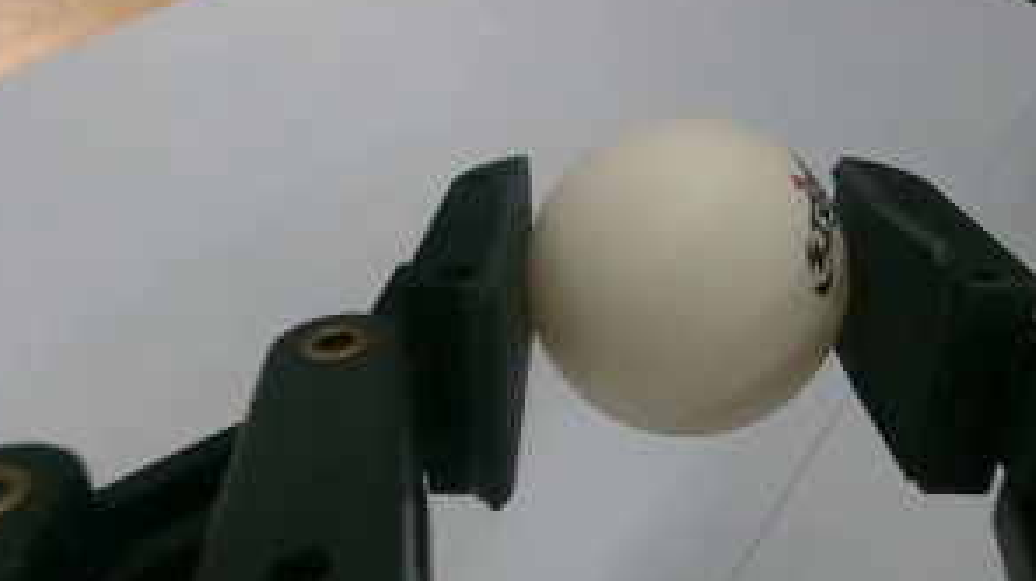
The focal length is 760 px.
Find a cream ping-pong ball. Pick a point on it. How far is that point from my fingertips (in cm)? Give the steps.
Where the fingertips would meet: pixel (666, 253), depth ≈ 10.8 cm
Cream ping-pong ball: pixel (687, 278), depth ≈ 8.9 cm
Ahead = object depth - fingertip depth = 8.9 - 10.8 = -1.9 cm
Right of the fingertips ≈ 0.2 cm
Down from the fingertips ≈ 0.4 cm
Total distance = √(ahead² + right² + down²) = √((-1.9)² + 0.2² + 0.4²) = 2.0 cm
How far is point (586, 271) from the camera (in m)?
0.094
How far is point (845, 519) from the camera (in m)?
0.224
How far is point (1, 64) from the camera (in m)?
0.301
